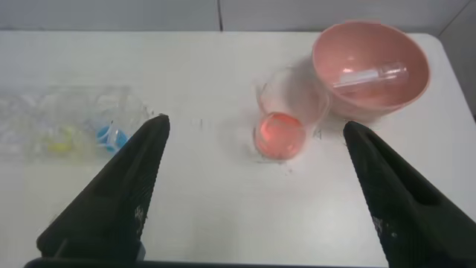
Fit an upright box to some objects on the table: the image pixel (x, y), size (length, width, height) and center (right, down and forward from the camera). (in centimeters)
1. pink bowl: [354, 45]; [15.0, 13.9, 7.5]; [17.8, -8.1, 34.8] cm

